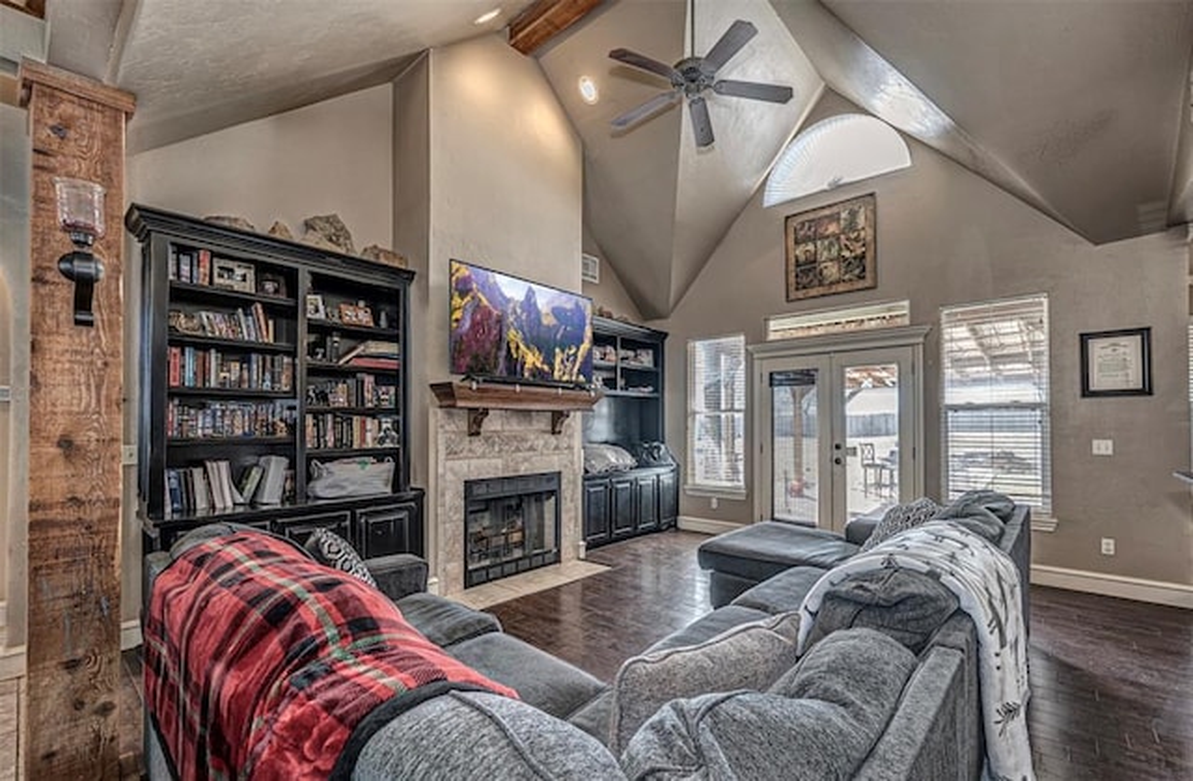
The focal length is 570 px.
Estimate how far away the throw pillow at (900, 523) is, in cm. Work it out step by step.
Edge pixels: (862, 546), (941, 507)
Physical size ~ 41.7 cm
Size in pixels = sqrt((941 - 862)**2 + (546 - 507)**2) = 88 px
Distance from the camera = focal length * physical size / size in pixels = 570 * 41.7 / 88 = 270.1 cm
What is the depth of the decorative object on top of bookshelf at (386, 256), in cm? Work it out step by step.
Edge pixels: (360, 250), (408, 265)
Physical size ~ 36.6 cm
Size in pixels = sqrt((408 - 360)**2 + (265 - 250)**2) = 50 px
Distance from the camera = focal length * physical size / size in pixels = 570 * 36.6 / 50 = 417.2 cm
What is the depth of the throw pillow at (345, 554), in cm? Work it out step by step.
Edge pixels: (304, 544), (377, 586)
Physical size ~ 33.1 cm
Size in pixels = sqrt((377 - 304)**2 + (586 - 544)**2) = 84 px
Distance from the camera = focal length * physical size / size in pixels = 570 * 33.1 / 84 = 224.6 cm
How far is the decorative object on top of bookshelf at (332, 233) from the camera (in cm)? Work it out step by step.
Edge pixels: (302, 229), (354, 242)
Physical size ~ 38.5 cm
Size in pixels = sqrt((354 - 302)**2 + (242 - 229)**2) = 54 px
Distance from the camera = focal length * physical size / size in pixels = 570 * 38.5 / 54 = 406.4 cm
